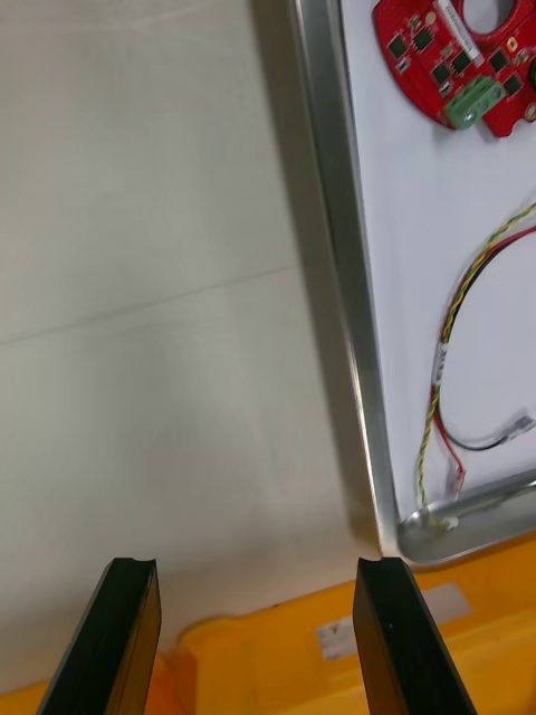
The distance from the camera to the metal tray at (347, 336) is 20cm.
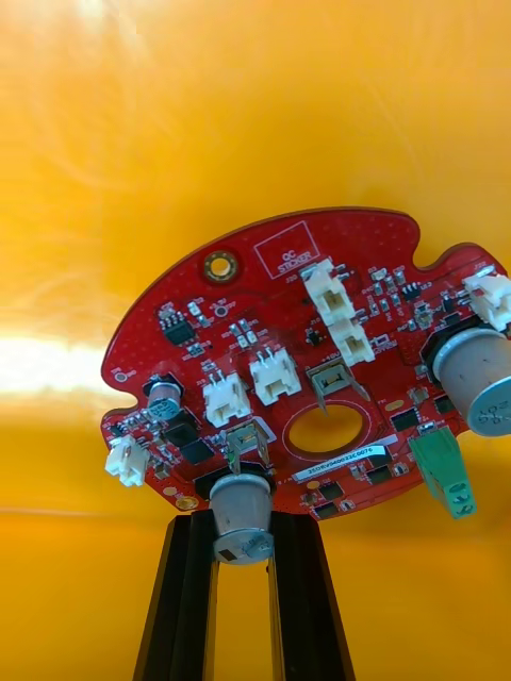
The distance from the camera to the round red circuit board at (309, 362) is 10cm.
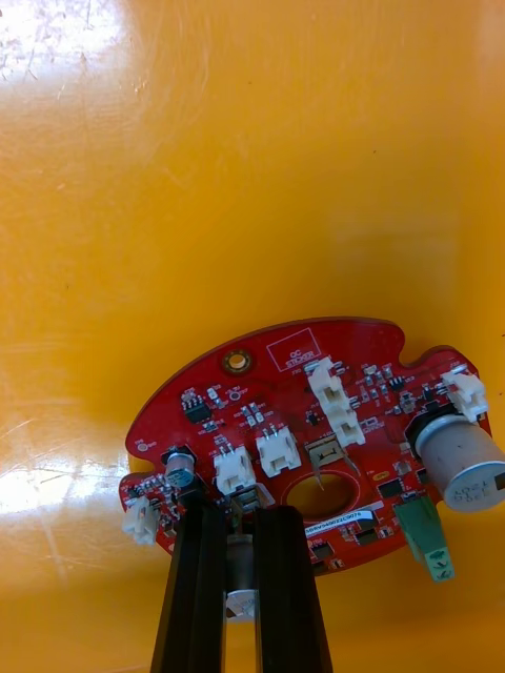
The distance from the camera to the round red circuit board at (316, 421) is 10cm.
